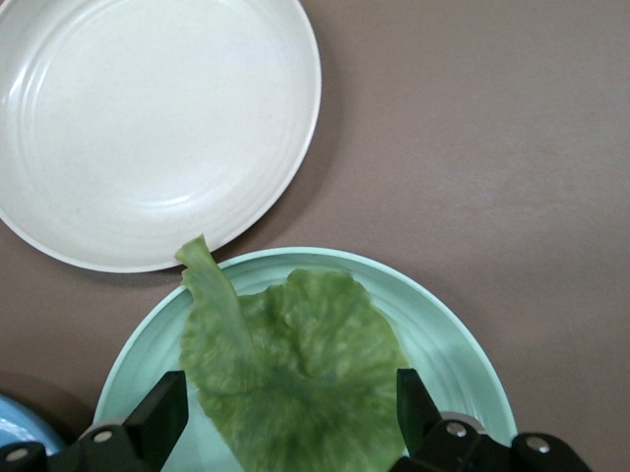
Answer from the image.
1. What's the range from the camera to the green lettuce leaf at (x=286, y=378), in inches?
7.6 inches
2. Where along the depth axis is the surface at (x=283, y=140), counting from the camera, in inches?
8.3 inches
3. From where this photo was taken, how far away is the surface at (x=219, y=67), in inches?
8.9 inches
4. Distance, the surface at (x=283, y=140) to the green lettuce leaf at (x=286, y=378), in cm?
12.7 centimetres
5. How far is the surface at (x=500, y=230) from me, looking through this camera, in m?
0.207 metres
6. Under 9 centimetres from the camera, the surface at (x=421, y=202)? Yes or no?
no
